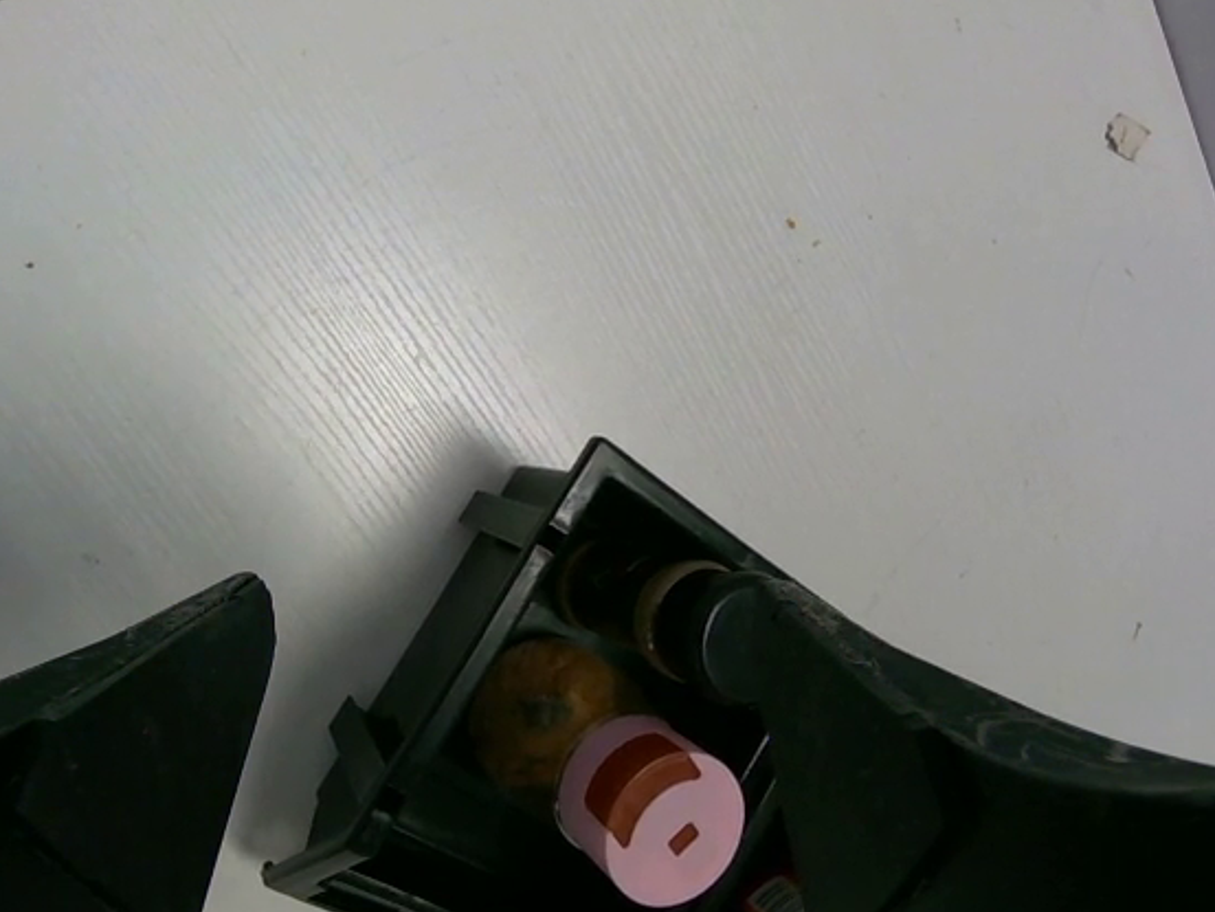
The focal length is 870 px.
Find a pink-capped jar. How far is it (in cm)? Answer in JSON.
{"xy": [649, 812], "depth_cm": 24.4}
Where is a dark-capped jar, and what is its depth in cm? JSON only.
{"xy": [677, 601], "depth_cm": 26.3}
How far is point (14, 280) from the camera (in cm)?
27.0
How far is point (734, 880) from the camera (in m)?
0.29
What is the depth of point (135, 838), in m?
0.10
